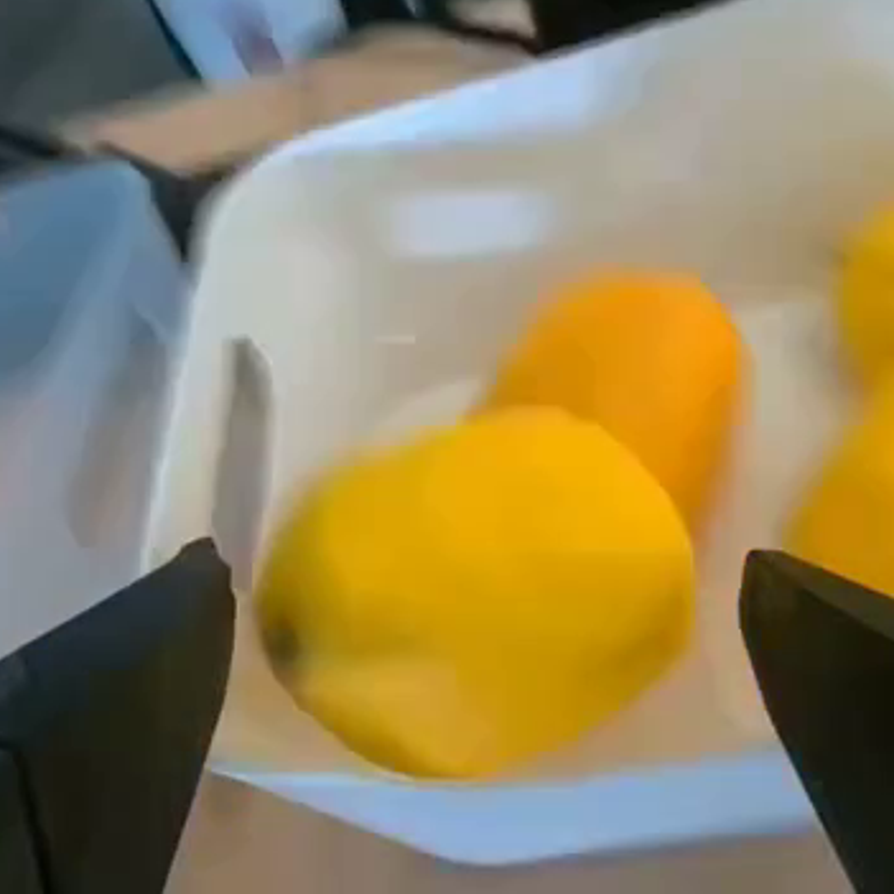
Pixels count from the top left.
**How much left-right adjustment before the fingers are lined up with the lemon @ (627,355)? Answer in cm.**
3.0 centimeters right.

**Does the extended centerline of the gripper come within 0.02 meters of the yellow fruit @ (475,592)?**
Yes.

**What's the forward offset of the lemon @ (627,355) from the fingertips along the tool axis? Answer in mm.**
60 millimeters.

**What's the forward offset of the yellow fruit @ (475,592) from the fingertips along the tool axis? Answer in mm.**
12 millimeters.

